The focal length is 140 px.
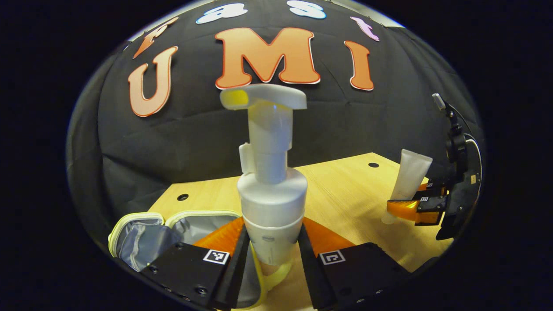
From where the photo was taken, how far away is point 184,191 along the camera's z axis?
0.513 metres

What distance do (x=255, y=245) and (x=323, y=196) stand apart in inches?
14.88

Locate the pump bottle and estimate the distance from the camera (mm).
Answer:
[272,191], 83 mm

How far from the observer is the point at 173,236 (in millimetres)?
235

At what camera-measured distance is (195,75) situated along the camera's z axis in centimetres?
36.6

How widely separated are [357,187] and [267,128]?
0.509 meters

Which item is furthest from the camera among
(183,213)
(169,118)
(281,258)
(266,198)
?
(169,118)

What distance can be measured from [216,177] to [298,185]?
57.4cm

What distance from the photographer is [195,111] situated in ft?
1.420

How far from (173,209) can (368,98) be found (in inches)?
41.14

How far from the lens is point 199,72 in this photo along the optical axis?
364 millimetres

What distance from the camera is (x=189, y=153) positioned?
1.651ft

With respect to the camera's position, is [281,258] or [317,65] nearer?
[281,258]

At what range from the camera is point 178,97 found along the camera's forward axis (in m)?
0.390

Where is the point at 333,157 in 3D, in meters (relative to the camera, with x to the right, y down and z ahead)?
(0.288, 0.011, 0.662)

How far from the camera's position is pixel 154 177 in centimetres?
51.9

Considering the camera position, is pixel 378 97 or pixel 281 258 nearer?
pixel 281 258

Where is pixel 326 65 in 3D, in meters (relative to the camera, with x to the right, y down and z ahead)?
(0.215, -0.436, 0.450)
